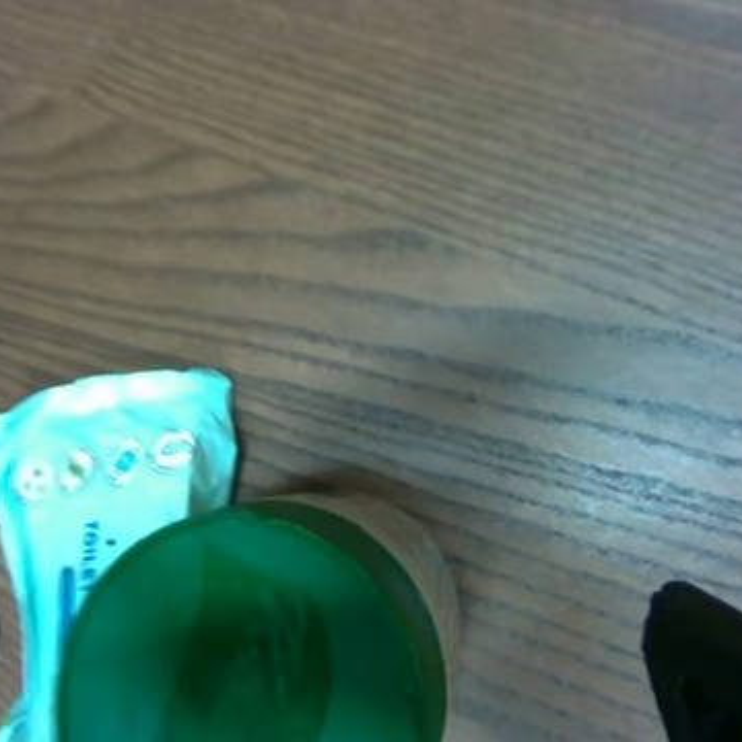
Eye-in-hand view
Shift the hand to face the green-lidded jar at [248, 631]: how much over and up or down?
Left 1.4 cm / down 1.4 cm
How far in front of the end effector tip, along its axis, is the green-lidded jar at [248, 631]?
1.0 cm
